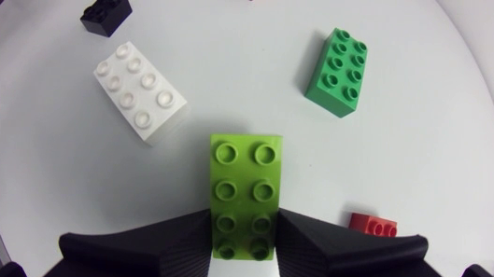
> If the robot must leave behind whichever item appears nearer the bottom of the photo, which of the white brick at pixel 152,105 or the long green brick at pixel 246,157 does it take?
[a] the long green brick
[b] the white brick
b
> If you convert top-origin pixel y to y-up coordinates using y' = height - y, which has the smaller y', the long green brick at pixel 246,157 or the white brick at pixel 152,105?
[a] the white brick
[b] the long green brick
b
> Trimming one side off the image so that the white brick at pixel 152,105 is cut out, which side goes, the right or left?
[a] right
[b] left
b
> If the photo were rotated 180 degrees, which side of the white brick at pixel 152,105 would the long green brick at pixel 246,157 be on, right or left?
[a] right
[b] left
b
